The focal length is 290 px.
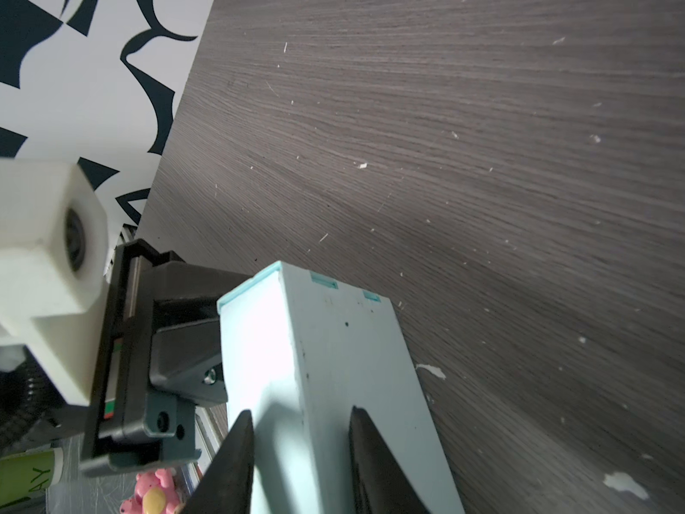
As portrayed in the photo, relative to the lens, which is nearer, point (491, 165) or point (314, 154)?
point (491, 165)

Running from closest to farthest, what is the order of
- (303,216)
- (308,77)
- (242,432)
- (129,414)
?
(242,432) < (129,414) < (303,216) < (308,77)

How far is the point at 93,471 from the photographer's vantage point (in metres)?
0.099

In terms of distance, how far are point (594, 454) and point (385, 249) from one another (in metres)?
0.126

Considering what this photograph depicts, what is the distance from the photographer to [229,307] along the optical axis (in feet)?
0.378

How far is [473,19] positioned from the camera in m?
0.187

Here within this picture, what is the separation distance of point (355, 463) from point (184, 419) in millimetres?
93

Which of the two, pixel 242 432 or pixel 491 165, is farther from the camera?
pixel 491 165

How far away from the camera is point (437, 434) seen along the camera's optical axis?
0.161 metres

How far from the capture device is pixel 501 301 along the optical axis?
155 millimetres

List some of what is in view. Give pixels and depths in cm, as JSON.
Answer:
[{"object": "thick folded wall", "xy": [312, 356], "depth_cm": 9.6}]

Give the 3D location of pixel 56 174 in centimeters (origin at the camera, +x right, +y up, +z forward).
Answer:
(-8.1, 2.2, 7.2)

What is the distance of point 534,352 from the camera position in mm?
144

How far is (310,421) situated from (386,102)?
0.665 ft

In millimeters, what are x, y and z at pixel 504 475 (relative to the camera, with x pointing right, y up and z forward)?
(74, -94, 143)

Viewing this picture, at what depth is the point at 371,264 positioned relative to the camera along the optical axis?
0.200 meters

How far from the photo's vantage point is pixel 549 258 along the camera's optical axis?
14.7 cm

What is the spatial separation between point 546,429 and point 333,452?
107mm
